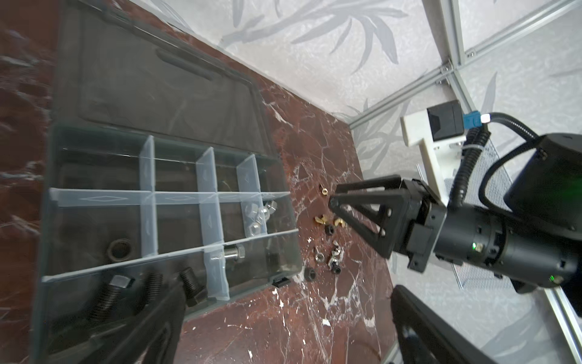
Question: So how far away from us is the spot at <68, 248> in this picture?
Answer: 202 millimetres

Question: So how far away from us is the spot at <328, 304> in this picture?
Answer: 448 millimetres

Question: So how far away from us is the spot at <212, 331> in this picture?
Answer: 272 millimetres

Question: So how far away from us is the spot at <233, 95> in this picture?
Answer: 426 millimetres

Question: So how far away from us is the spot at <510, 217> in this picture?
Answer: 188 millimetres

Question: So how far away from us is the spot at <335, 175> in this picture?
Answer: 644 millimetres

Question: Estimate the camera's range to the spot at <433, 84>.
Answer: 715 millimetres

